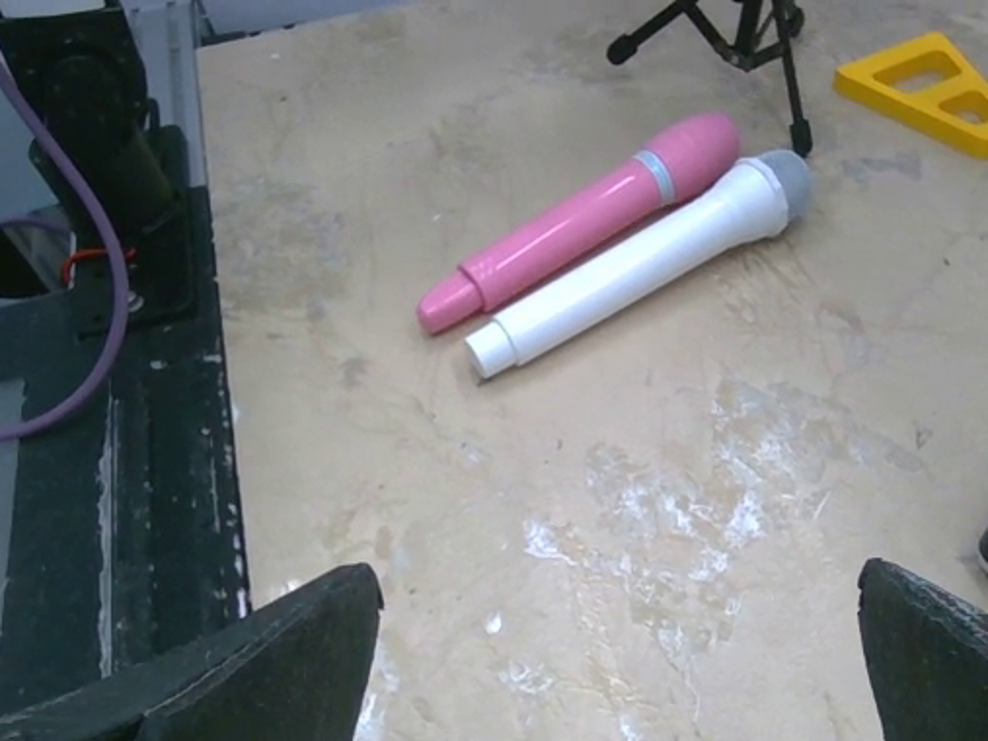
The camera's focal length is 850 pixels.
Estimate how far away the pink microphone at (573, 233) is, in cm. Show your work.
Actual span ≈ 23.0 cm
Edges: (428, 329), (735, 126)
Apparent span = √((735 - 428)² + (329 - 126)²) = 368 px
Distance from the camera = focal length × actual span / apparent span = 850 × 23.0 / 368 = 53.1 cm
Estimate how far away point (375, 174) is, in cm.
58.3
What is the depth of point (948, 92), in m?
0.586
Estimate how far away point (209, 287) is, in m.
0.523
